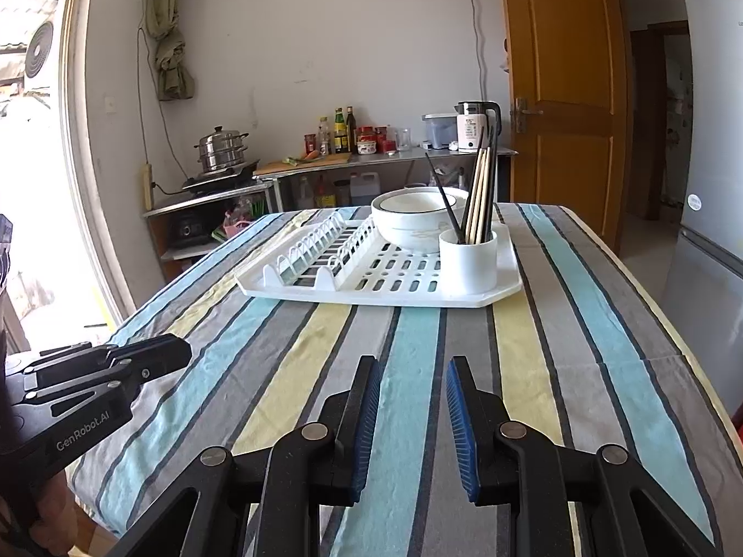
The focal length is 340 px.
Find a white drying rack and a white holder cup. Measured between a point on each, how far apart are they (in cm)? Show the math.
White drying rack: at (401, 276), depth ≈ 44.6 cm
White holder cup: at (468, 266), depth ≈ 36.8 cm
Difference across the image ≈ 7.6 cm
Depth difference = 44.6 - 36.8 = 7.8 cm
Total distance = √(difference across the image² + depth difference²) = √(7.6² + 7.8²) = 10.9 cm
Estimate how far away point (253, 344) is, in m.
0.337
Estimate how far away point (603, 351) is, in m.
0.291
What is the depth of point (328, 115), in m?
1.669
